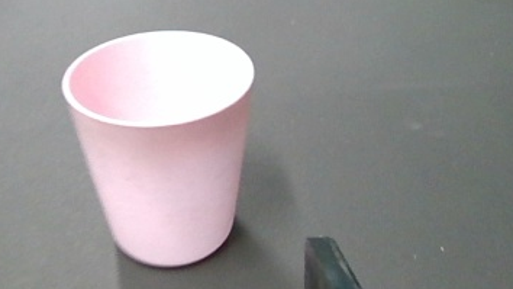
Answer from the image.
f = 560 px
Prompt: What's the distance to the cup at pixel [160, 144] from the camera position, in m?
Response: 0.197 m from the camera.

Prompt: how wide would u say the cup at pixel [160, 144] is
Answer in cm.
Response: 6.7 cm

